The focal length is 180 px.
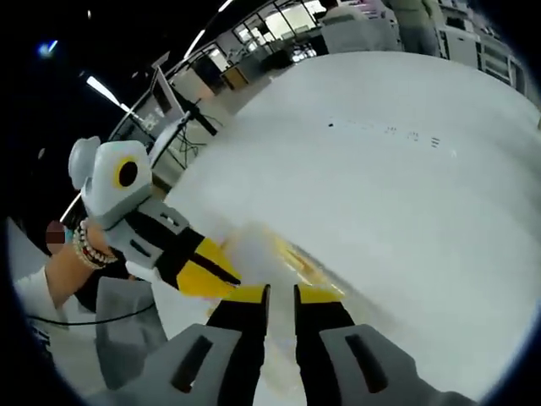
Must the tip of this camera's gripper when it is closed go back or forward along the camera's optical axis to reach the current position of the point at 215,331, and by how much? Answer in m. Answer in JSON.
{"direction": "back", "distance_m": 0.077}

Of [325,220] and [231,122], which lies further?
[231,122]

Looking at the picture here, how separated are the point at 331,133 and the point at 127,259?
36.9cm

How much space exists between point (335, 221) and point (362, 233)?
42 millimetres

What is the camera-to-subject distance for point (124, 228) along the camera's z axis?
117 millimetres

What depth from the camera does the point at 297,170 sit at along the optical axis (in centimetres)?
31.7

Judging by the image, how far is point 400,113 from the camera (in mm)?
259

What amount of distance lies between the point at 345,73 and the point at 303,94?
0.178 meters

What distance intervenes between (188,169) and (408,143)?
0.683m

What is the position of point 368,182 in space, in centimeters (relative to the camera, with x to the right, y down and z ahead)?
(13.1, -3.4, 23.4)

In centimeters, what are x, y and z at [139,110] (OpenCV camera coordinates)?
(-487.9, -337.3, 421.5)

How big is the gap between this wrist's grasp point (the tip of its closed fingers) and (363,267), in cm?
10.6

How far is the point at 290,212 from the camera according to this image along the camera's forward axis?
277mm

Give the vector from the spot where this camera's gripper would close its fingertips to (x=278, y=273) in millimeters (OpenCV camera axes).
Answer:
(-9, 38, 106)

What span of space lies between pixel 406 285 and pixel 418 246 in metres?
0.048

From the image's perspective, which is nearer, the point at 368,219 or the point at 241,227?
the point at 368,219

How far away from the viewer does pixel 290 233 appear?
259mm

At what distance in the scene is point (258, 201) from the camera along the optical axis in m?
0.326

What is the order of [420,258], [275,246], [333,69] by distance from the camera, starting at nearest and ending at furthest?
[420,258] < [275,246] < [333,69]

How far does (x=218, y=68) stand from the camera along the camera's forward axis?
14.033 feet

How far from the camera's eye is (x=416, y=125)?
227 millimetres

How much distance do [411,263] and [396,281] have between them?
26 millimetres

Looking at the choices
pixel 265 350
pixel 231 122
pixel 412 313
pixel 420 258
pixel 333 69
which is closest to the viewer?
pixel 412 313

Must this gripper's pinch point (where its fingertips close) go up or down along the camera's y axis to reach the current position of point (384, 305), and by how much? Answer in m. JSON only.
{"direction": "down", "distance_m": 0.053}

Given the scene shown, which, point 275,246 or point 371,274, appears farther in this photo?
point 275,246

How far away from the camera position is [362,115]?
30.8 cm

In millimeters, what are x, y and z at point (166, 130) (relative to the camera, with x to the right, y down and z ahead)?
(-547, -370, 702)
